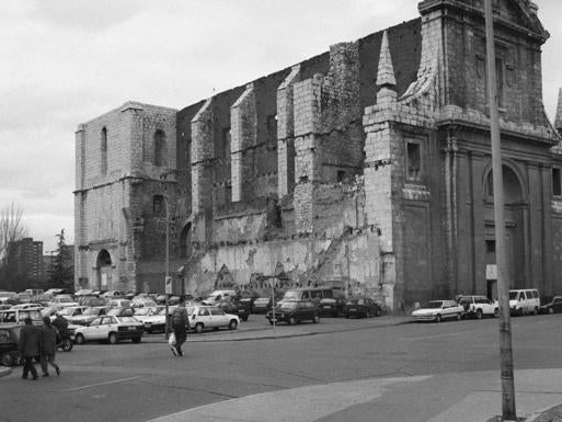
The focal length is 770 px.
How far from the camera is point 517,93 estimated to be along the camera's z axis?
5095cm

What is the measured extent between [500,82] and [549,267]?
40.9ft

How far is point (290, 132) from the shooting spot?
178 ft

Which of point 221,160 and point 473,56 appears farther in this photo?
point 221,160

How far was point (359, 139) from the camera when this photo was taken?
5373 centimetres

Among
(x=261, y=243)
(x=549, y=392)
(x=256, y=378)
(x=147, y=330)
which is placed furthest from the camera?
(x=261, y=243)

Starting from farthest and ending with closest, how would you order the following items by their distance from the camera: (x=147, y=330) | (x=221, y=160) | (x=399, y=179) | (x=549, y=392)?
(x=221, y=160), (x=399, y=179), (x=147, y=330), (x=549, y=392)

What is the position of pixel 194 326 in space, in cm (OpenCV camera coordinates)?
(-382, 508, 3405)

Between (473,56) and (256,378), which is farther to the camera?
(473,56)

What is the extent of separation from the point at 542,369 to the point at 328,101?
3655cm

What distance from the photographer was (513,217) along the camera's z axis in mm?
50909

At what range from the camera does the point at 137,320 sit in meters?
30.4

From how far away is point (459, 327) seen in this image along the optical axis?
32.6 m

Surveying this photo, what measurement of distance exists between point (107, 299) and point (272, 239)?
11808mm

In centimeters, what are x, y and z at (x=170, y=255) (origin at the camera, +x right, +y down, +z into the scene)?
(-1006, 408, 7005)

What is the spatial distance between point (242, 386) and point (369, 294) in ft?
92.0

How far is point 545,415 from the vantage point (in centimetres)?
1085

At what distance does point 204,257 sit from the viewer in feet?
191

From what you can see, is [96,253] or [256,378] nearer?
[256,378]

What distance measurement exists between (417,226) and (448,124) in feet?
20.4

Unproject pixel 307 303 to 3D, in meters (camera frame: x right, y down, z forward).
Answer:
(1.29, 4.52, 37.94)

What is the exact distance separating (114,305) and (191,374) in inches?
1063

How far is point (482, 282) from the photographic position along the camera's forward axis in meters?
45.7
